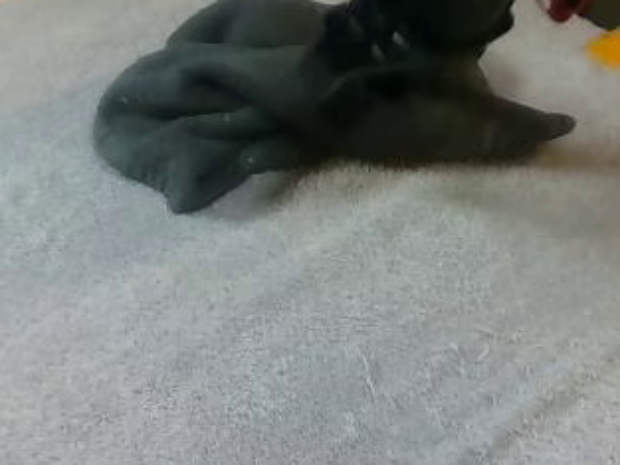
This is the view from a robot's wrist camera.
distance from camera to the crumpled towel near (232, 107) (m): 0.59
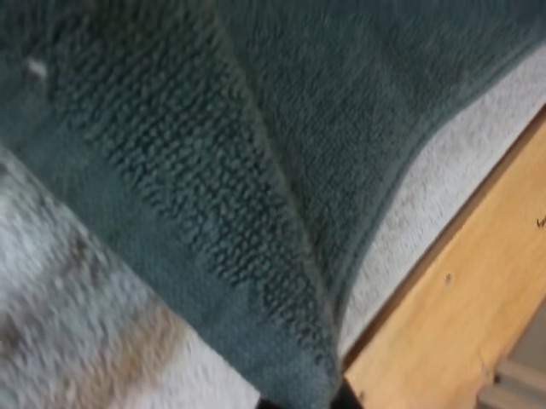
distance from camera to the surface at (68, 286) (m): 0.11
